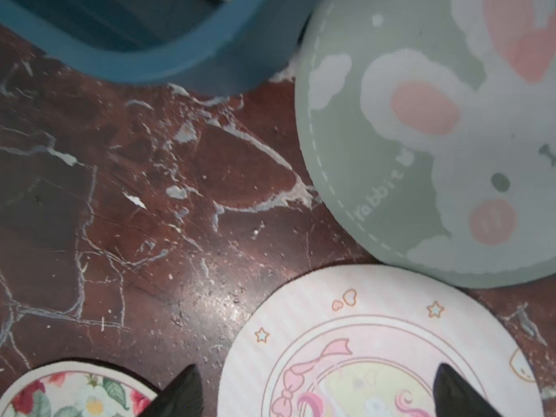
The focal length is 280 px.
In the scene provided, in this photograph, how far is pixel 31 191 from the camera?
0.657 feet

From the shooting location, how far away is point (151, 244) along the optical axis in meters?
0.18

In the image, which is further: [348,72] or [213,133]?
[213,133]

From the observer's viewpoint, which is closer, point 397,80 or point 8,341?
point 397,80

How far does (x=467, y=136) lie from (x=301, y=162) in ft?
0.27

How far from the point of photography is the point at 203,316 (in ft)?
0.57

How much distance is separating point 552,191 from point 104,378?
0.901 feet

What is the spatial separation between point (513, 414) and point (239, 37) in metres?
0.20

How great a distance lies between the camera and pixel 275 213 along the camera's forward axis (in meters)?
0.16

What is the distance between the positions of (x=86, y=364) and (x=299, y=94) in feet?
0.68

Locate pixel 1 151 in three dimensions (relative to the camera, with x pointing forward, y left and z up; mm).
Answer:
(204, 173, 33)

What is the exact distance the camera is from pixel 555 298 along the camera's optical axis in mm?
119

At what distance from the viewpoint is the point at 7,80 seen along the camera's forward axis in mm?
199

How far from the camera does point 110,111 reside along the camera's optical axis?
0.592ft

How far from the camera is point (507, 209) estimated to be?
0.400 ft

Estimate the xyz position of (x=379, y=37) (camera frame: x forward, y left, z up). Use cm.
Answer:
(13.3, -5.0, 7.8)

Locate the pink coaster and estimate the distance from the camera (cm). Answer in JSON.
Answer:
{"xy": [376, 318], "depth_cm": 14.4}

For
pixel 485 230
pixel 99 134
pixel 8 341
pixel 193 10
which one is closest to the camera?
pixel 485 230
